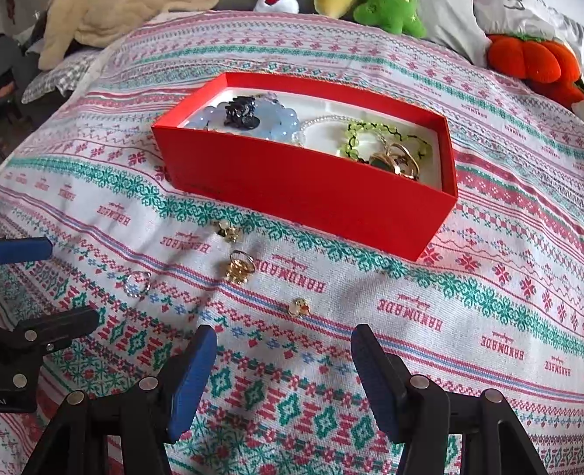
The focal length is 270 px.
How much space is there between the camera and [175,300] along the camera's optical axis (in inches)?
5.36

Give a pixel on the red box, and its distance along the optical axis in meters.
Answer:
(316,189), 0.140 meters

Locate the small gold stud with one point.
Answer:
[299, 307]

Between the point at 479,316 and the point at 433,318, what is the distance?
1.39 inches

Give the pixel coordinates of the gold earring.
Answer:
(227, 231)

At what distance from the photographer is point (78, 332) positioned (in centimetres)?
10.4

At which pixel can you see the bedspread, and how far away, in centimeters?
(491, 272), 13.8 centimeters

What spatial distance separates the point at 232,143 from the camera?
134mm

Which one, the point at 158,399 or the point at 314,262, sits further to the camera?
the point at 314,262

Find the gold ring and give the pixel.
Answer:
[241,262]

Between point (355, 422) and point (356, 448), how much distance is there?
1.3 centimetres

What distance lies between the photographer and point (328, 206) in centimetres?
14.5

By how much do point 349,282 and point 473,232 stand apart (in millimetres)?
114

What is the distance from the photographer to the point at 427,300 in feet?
0.424

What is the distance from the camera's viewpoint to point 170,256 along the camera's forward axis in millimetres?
156

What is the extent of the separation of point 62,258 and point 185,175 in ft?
0.368

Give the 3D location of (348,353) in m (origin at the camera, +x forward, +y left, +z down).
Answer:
(0.123, -0.028, 0.057)

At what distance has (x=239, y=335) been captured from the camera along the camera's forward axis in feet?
0.419

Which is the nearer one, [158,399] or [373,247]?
[158,399]

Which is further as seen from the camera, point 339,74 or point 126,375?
point 339,74

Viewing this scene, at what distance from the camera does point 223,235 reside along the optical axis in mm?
159

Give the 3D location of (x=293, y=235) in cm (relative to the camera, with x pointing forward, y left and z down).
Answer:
(15.2, -0.1, -0.1)
